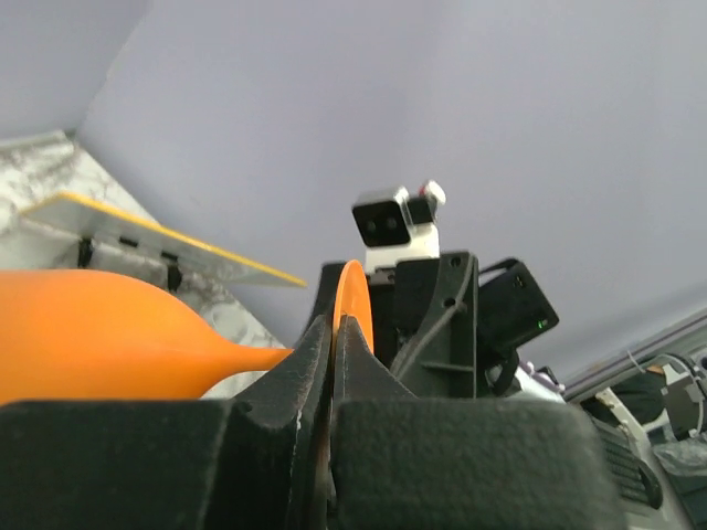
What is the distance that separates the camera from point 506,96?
666 mm

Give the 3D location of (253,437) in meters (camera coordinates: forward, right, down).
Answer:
(0.043, -0.010, 0.017)

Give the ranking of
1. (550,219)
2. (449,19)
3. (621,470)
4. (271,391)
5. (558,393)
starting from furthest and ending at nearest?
(621,470), (550,219), (449,19), (558,393), (271,391)

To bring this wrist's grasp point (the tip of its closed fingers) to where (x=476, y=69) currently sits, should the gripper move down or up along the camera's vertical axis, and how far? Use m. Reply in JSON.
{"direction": "up", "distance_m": 0.327}

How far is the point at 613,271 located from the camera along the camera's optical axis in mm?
755

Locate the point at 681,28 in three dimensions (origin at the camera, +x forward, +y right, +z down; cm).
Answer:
(58.0, 43.8, -32.8)

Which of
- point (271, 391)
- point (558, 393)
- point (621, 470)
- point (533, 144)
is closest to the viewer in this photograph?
point (271, 391)

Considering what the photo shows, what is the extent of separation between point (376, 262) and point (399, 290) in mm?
45

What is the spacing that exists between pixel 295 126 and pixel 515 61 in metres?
0.37

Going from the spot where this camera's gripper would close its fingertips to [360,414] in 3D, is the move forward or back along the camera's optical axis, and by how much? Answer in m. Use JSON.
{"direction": "back", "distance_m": 0.116}

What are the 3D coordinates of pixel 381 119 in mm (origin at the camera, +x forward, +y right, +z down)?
(726, 41, -253)

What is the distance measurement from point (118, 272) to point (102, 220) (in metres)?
0.24

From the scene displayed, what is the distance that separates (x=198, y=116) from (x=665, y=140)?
783mm

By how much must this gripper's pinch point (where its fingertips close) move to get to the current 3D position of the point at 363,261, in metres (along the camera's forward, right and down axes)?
(0.698, 0.020, -0.037)

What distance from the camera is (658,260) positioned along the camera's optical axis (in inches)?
28.71

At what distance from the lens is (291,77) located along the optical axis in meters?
0.73

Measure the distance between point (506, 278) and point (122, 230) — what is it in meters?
0.48

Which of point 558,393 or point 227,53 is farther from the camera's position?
point 227,53

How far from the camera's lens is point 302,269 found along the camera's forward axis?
35.20 inches

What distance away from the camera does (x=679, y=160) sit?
0.65 m

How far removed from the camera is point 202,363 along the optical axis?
172 mm

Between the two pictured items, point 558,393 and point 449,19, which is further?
point 449,19

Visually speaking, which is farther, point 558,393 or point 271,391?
point 558,393

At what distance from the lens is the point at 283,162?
804 millimetres

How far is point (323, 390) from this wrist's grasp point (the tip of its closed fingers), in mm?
61

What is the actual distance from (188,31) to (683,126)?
80.4 centimetres

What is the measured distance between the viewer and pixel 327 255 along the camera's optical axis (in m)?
0.87
